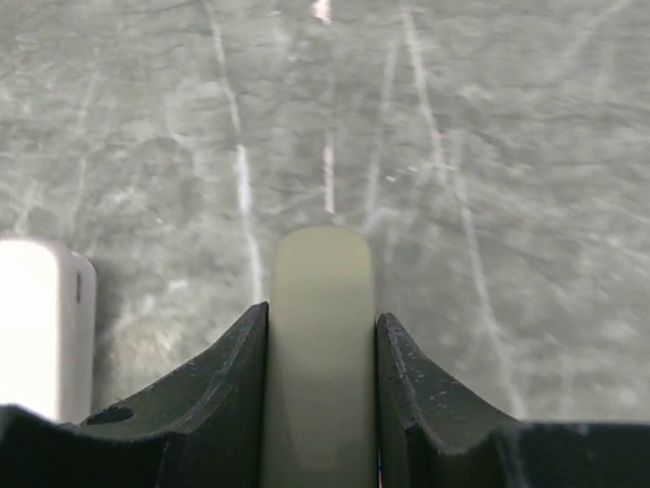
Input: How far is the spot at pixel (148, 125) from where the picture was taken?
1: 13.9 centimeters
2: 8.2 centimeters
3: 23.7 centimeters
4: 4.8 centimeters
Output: 3
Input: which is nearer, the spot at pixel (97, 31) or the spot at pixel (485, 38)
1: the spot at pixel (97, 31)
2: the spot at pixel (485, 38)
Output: 1
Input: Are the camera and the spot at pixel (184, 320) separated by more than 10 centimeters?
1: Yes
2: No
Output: 1
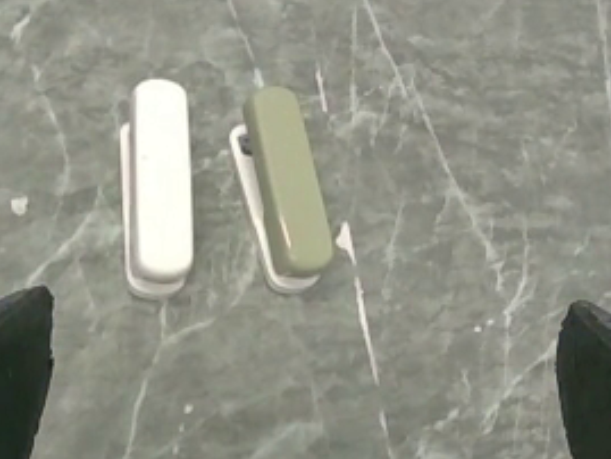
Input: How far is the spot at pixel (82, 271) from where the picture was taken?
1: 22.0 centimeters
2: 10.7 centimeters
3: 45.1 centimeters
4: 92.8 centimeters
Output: 3
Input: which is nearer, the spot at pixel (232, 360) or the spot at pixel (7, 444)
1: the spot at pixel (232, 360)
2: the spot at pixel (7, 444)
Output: 2
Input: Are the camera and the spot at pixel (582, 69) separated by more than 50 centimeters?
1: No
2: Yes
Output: 2
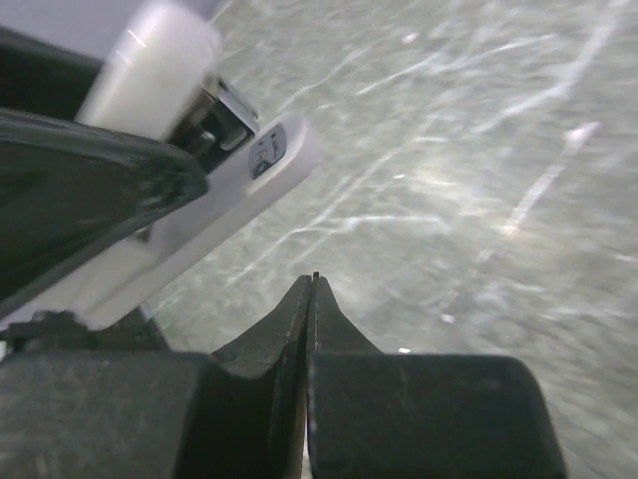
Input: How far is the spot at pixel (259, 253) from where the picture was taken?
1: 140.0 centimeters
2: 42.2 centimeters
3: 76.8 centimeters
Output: 2
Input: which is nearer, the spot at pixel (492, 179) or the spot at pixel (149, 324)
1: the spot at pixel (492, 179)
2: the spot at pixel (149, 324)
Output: 1
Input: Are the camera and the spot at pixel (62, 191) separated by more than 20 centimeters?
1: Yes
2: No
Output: 2
